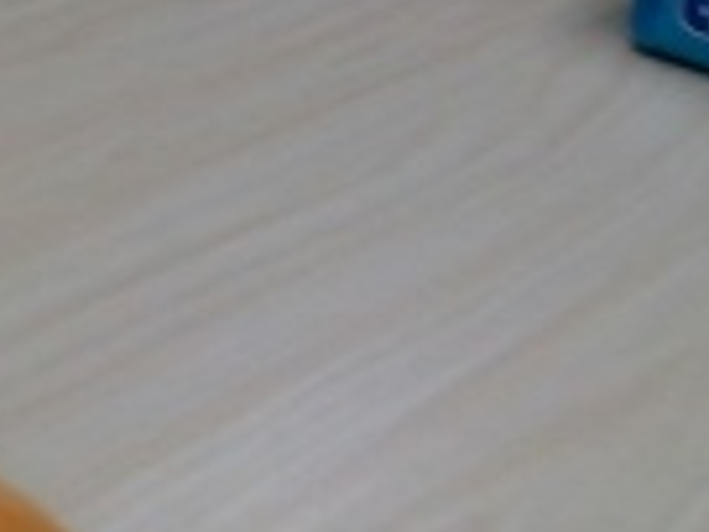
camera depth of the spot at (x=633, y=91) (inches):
16.6
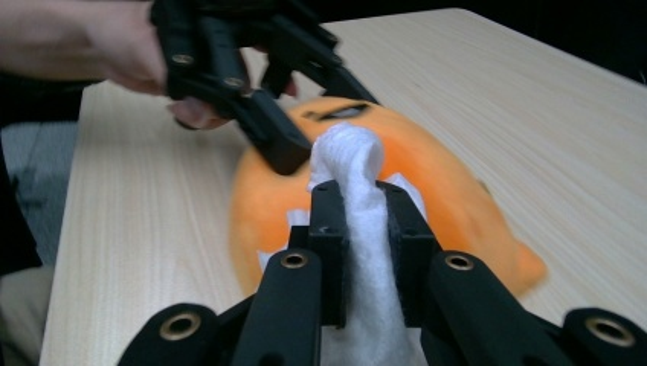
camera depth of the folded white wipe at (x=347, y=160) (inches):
4.0
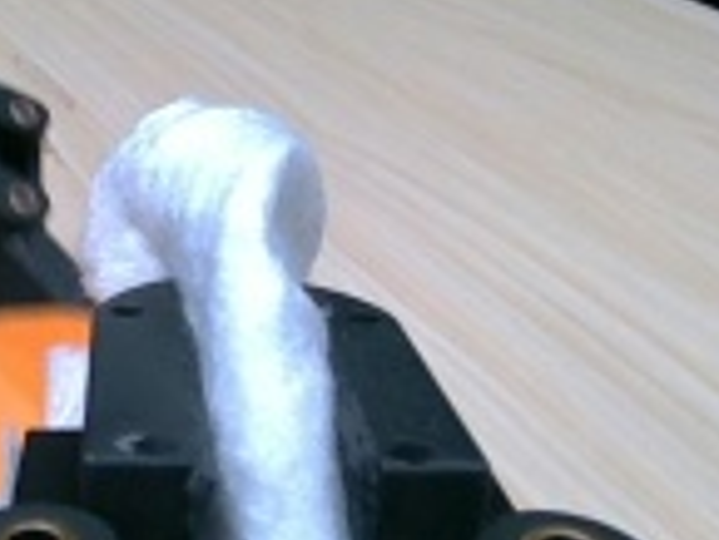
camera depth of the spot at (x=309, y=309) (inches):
3.9
